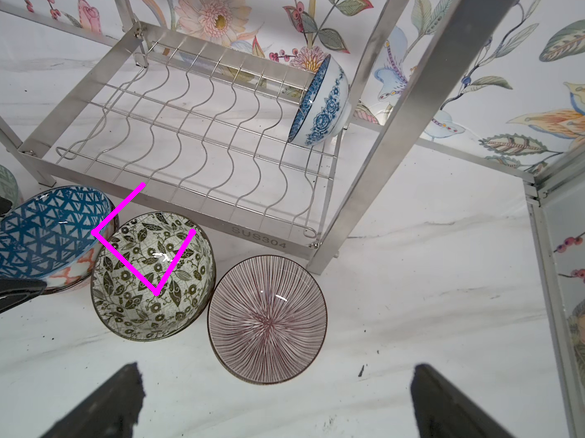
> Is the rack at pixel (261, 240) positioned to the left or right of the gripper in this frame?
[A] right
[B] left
B
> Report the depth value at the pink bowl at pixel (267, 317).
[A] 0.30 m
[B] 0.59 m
A
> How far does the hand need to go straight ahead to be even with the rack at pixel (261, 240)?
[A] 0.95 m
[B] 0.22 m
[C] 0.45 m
B
